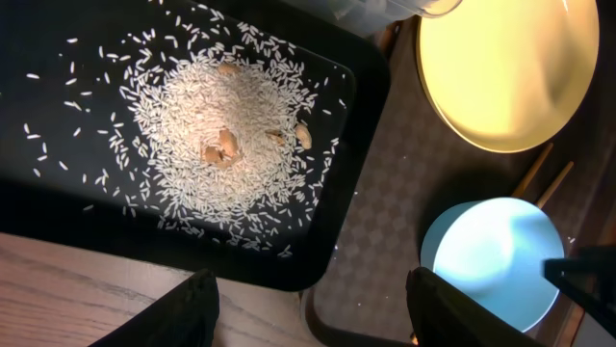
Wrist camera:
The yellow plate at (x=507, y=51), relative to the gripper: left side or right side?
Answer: Right
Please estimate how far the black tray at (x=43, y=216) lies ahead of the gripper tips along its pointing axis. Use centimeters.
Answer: 10.2 centimeters
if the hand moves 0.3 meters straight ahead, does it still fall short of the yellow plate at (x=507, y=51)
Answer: No
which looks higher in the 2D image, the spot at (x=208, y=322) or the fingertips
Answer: The fingertips
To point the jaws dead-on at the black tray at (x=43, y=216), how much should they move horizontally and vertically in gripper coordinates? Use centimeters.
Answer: Left by 17.8 centimeters, then down by 4.4 centimeters
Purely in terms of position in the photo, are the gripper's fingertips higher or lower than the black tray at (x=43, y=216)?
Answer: Lower
